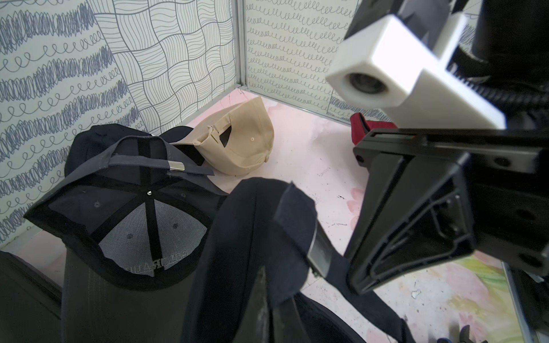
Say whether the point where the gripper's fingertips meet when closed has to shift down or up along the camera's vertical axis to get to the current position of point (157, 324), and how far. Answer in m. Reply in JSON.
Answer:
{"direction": "down", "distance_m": 0.126}

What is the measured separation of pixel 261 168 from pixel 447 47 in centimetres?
37.0

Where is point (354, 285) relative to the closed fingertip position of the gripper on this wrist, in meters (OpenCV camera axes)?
(0.047, 0.013, 0.014)

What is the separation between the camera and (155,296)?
0.797 feet

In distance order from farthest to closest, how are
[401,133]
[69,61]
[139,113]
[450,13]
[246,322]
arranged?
1. [139,113]
2. [69,61]
3. [401,133]
4. [450,13]
5. [246,322]

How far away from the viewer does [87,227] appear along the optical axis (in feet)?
0.850

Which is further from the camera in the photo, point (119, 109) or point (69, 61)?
point (119, 109)

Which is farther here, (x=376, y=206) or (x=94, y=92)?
(x=94, y=92)

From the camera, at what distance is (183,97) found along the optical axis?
1.753 ft

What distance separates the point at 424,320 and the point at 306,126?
1.422 ft

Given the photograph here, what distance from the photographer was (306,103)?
27.38 inches

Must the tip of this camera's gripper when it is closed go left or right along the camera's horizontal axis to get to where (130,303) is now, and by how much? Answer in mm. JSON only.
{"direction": "left", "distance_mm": 164}

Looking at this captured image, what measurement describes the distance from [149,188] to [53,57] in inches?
8.97

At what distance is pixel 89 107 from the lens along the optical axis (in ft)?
1.152

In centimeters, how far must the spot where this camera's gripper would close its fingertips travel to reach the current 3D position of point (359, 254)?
5.4

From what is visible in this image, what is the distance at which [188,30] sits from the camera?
0.479 m

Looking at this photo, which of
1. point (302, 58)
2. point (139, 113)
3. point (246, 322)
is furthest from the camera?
point (302, 58)

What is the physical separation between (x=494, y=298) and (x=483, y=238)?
320 millimetres

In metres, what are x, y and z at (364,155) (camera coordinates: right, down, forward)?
(0.075, -0.009, 0.153)

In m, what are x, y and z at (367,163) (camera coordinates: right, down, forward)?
(0.079, -0.003, 0.156)

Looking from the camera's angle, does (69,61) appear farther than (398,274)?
Yes

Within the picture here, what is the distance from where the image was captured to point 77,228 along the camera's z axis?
220 millimetres

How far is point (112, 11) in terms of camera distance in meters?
0.334

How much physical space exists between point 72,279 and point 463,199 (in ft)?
1.071

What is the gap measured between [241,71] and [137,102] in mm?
404

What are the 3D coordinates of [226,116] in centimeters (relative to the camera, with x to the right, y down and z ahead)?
(-9.4, -10.0, 41.2)

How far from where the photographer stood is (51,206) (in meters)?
0.216
